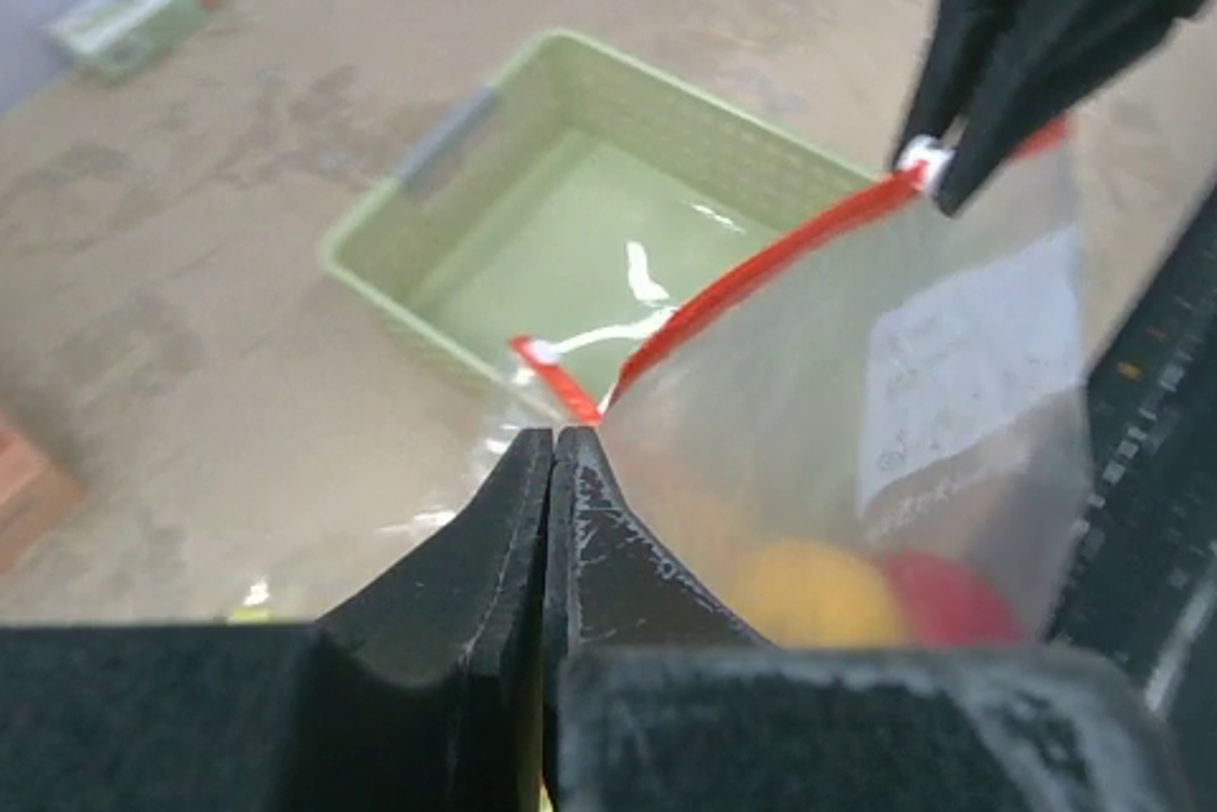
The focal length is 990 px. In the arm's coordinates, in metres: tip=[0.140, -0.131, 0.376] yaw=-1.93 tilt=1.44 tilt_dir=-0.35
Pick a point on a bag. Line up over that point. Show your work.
Bag: at (883, 384)
Where the gripper would land: (658, 790)
Offset right in the image: about 0.075 m
Offset up in the image: about 0.067 m
Image right, in the arm's axes = (cos(yaw), sin(yaw)) = (cos(-1.93), sin(-1.93)) = (-0.352, -0.936)
Image up, in the arm's axes = (-sin(yaw), cos(yaw)) = (0.936, -0.352)
Move = offset right * image right + offset up * image up = 0.075 * (-0.352, -0.936) + 0.067 * (0.936, -0.352) = (0.036, -0.094) m
Target = tip + move = (0.140, -0.131) + (0.036, -0.094) = (0.176, -0.225) m
Length of the move = sqrt(0.036^2 + (-0.094)^2) = 0.101 m
Lined up already (within 0.02 m)? 0.101 >= 0.02, so no
